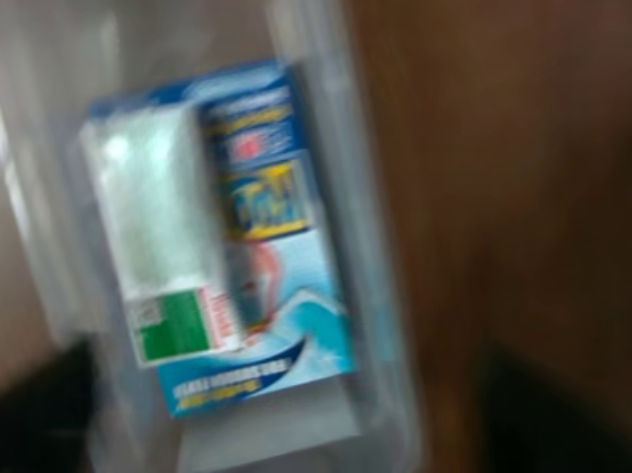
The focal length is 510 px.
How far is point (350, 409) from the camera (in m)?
0.321
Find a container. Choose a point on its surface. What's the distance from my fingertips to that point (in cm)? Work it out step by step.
Where the fingertips would meet: at (286, 375), depth ≈ 9.5 cm
Container: at (119, 0), depth ≈ 28.3 cm
Ahead = object depth − fingertip depth = 28.3 − 9.5 = 18.8 cm
Right of the fingertips ≈ -9.3 cm
Down from the fingertips ≈ -14.0 cm
Total distance = √(ahead² + right² + down²) = √(18.8² + (-9.3)² + (-14.0)²) = 25.2 cm
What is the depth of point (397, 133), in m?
0.305
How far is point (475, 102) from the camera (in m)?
0.307
